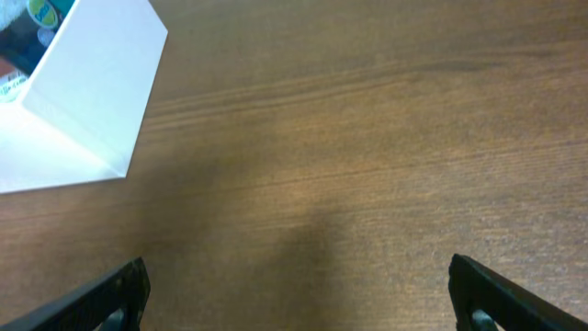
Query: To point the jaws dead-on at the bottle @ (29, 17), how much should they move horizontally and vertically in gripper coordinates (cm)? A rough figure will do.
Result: It's 20 cm to the left and 8 cm up.
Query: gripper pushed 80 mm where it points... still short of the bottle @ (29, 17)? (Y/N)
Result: Y.
